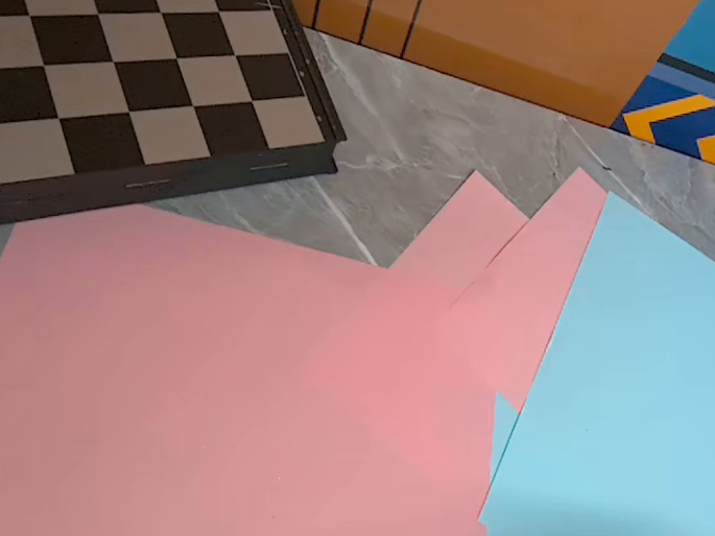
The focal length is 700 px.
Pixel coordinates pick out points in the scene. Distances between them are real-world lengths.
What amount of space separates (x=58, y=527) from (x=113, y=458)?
1.49 inches

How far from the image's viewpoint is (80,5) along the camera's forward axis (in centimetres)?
50.0

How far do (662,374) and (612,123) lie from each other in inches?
9.58

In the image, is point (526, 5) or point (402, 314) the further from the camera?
point (526, 5)

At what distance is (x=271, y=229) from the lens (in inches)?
19.54

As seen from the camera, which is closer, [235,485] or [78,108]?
[235,485]

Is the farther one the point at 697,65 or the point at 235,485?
the point at 697,65

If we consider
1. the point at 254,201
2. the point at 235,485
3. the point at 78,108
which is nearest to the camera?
the point at 235,485

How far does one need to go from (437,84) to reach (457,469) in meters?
0.300

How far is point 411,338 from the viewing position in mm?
478

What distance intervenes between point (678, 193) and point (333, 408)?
36.7 centimetres

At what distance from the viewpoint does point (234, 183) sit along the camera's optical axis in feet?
1.633

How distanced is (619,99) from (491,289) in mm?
234

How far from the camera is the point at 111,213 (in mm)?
481

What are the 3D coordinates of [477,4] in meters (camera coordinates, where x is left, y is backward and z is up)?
(-0.098, -0.557, 0.194)

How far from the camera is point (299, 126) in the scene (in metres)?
0.493

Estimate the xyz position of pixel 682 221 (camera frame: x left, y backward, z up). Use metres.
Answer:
(-0.288, -0.579, 0.041)

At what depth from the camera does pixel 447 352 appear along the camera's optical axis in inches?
18.84

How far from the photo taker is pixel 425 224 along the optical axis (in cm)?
52.2

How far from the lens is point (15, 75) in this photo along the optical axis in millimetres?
467

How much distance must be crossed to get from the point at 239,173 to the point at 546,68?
276 millimetres

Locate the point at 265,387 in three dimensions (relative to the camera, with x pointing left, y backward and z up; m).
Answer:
(0.049, -0.447, -0.068)

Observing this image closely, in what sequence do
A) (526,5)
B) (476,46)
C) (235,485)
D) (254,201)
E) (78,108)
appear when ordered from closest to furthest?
(235,485) < (78,108) < (254,201) < (526,5) < (476,46)
